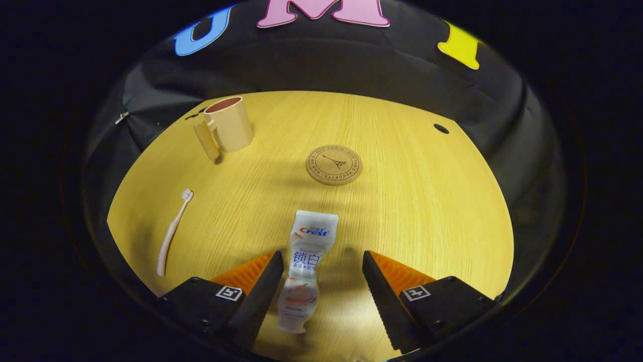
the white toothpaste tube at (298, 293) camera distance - 11.5 centimetres
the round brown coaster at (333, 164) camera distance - 26.3 centimetres
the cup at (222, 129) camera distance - 22.5 centimetres
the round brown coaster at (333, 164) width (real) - 9.4 centimetres
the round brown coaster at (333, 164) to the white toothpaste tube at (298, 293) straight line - 21.5 centimetres
